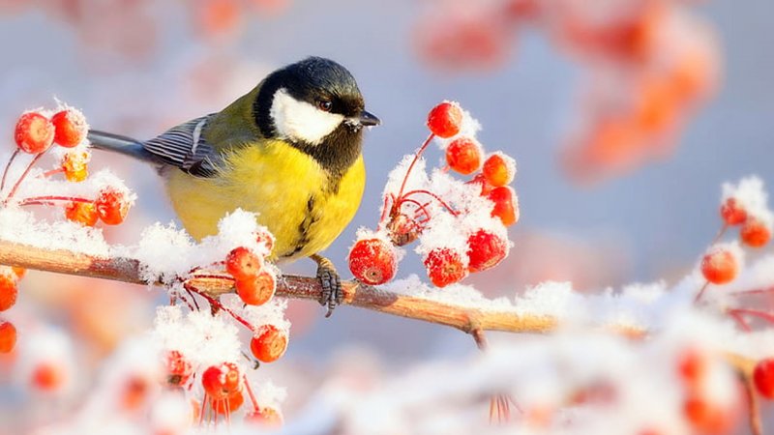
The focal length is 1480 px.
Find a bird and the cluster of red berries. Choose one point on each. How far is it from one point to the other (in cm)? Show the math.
Bird: pixel (271, 161), depth ≈ 53.8 cm
Cluster of red berries: pixel (439, 210), depth ≈ 41.7 cm
Offset across the image ≈ 6.0 cm
Depth offset = 53.8 − 41.7 = 12.1 cm
Distance = √(offset across the image² + depth offset²) = √(6.0² + 12.1²) = 13.5 cm
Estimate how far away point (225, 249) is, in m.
0.393
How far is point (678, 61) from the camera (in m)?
0.732
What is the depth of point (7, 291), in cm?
40.3
